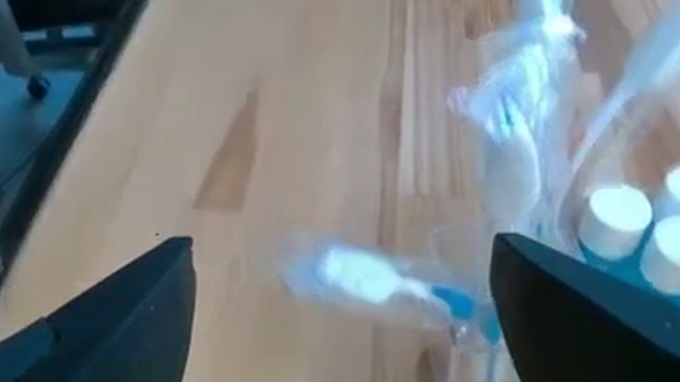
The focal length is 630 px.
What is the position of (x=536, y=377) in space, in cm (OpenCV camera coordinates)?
(2.8, 2.7, 9.4)

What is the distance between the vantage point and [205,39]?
486 millimetres

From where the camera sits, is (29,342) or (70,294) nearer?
(29,342)

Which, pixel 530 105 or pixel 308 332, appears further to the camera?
pixel 308 332

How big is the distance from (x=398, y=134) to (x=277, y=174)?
0.084m

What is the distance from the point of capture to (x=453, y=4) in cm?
49.1

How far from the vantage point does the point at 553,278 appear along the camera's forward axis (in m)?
0.089

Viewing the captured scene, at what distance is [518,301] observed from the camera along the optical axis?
0.321 feet

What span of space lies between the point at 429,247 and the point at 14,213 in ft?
0.832

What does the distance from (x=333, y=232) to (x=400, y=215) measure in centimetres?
4.1

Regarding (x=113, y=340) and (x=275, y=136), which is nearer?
(x=113, y=340)

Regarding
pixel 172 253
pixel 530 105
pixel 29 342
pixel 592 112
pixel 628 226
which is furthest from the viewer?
pixel 592 112

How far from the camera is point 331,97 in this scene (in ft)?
1.425

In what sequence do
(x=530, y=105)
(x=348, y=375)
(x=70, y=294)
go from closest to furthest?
(x=530, y=105), (x=348, y=375), (x=70, y=294)

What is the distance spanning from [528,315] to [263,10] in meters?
0.452

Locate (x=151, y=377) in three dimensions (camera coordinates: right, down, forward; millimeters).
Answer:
(-25, 24, 82)

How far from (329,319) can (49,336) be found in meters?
0.267

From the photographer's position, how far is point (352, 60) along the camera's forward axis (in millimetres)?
458

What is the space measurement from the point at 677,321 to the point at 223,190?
13.09 inches

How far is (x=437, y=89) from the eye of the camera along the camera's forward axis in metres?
0.433

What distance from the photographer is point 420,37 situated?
46.9 cm

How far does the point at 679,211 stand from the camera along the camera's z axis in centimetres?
24.2

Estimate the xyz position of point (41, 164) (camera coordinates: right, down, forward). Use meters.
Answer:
(-0.202, -0.018, 0.408)
